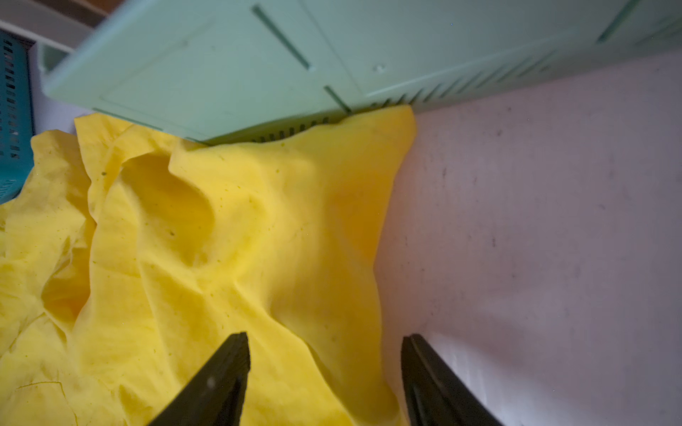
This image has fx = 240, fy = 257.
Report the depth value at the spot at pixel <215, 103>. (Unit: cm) 9.2 cm.
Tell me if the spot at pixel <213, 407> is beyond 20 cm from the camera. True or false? False.
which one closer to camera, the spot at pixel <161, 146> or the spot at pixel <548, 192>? The spot at pixel <548, 192>.
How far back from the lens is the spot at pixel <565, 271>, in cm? 8.8 cm.
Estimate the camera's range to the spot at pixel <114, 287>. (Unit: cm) 16.8 cm.
